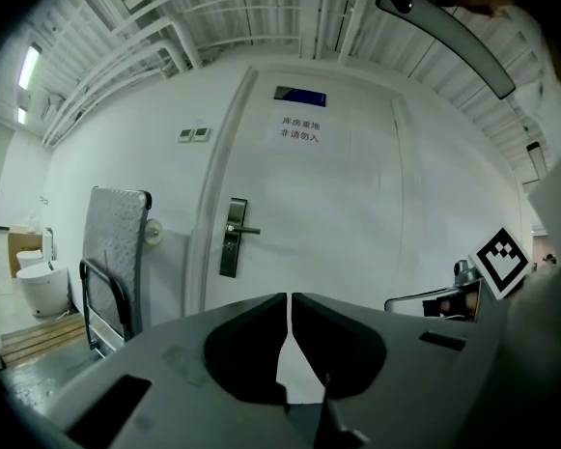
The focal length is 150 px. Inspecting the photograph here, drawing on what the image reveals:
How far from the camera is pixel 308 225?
1.884ft

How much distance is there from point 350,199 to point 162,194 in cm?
90.1

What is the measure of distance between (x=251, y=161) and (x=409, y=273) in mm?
913

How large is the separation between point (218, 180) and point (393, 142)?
35.76 inches

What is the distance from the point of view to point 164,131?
0.648 meters

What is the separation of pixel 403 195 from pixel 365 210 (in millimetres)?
244

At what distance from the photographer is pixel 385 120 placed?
0.604 meters

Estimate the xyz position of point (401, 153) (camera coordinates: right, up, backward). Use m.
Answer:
(0.640, 0.381, -0.590)

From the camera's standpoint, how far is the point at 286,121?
600mm

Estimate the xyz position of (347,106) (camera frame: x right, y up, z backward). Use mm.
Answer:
(353, 632, -607)

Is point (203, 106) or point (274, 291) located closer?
point (274, 291)

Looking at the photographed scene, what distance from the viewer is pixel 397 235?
1.857 ft

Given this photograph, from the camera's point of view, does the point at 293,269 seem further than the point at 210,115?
No

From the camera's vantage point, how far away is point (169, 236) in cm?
60.5

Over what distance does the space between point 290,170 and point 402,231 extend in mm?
595

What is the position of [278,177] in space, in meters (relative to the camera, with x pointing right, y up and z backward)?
(-0.009, 0.197, -0.587)

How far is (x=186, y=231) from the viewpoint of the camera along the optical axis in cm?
59.9

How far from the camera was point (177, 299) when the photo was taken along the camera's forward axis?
582 millimetres

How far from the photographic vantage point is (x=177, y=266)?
593 millimetres

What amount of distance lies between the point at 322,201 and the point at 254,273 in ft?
1.332
